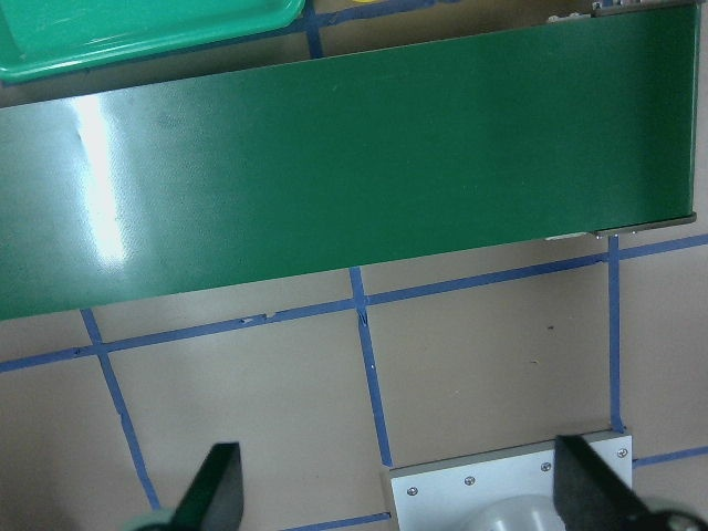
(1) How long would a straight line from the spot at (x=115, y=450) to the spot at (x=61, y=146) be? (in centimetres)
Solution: about 31.2 centimetres
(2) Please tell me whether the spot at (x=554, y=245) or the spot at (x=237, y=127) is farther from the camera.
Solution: the spot at (x=554, y=245)
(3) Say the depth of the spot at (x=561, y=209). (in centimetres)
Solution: about 37.8 centimetres
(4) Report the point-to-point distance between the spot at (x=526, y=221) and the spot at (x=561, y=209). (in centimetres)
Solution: about 2.7 centimetres
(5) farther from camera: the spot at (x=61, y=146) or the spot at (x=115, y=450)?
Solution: the spot at (x=115, y=450)
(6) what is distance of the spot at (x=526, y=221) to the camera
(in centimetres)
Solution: about 37.9 centimetres
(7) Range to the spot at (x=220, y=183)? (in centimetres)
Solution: about 36.4 centimetres
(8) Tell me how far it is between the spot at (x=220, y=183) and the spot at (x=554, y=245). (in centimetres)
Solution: about 29.5 centimetres
